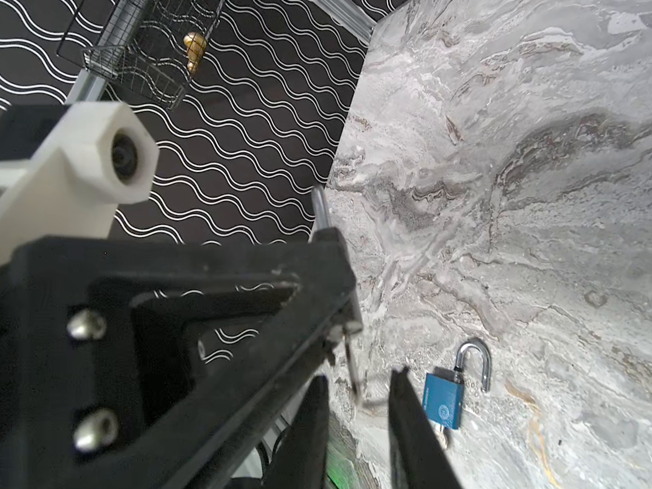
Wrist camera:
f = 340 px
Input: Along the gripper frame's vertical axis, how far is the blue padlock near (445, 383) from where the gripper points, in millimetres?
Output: down 192 millimetres
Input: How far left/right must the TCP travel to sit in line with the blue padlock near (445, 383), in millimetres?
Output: right 81 millimetres
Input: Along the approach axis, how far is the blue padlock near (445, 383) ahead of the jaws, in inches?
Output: 5.6 inches
